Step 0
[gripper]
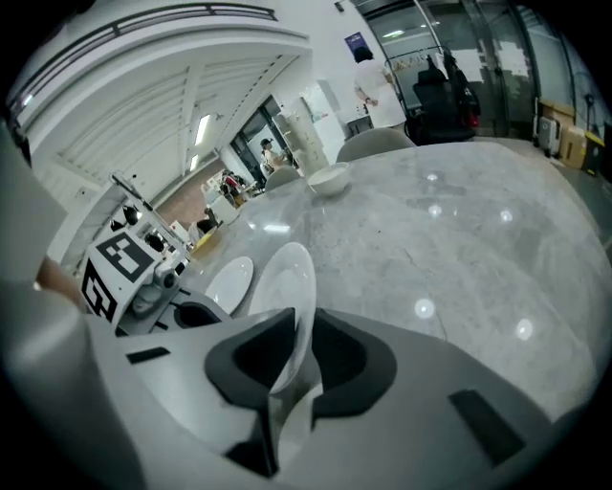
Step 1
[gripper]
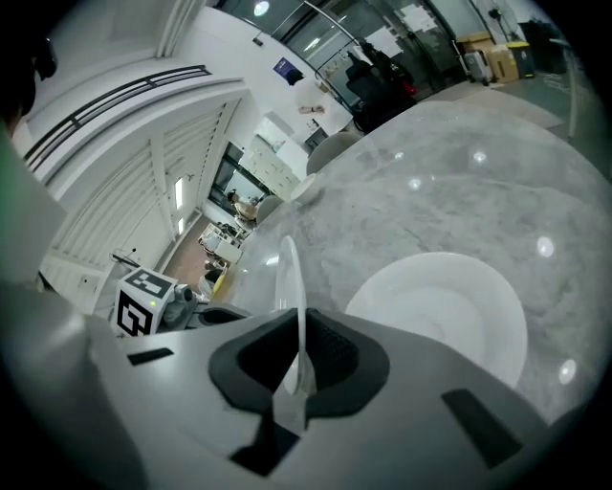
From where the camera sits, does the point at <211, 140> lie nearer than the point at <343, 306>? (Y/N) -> N.
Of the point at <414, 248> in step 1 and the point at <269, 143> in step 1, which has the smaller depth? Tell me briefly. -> Looks like the point at <414, 248> in step 1.
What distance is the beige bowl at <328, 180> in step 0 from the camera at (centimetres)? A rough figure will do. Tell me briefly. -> Roughly 28 centimeters.
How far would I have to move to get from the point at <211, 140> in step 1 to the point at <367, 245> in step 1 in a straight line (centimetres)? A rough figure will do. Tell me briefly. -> The distance is about 473 centimeters.
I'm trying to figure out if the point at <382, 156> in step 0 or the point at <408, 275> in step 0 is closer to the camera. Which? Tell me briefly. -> Closer: the point at <408, 275> in step 0
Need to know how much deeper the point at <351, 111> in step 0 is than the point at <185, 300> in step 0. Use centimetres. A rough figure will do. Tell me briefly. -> It's 191 centimeters farther away.
